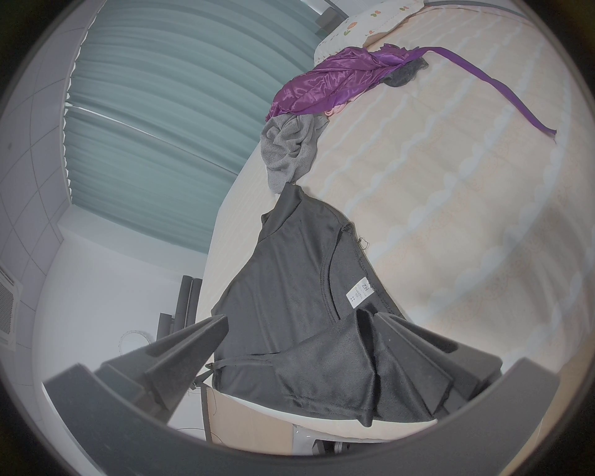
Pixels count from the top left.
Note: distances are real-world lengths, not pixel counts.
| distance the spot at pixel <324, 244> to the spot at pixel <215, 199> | 2.0 m |
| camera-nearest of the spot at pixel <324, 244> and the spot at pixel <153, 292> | The spot at pixel <324, 244> |
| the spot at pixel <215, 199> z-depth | 1.9 m |
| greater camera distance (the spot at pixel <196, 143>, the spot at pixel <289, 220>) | The spot at pixel <196, 143> |
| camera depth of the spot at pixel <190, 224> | 2.1 m |
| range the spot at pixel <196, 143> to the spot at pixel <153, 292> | 2.0 m |
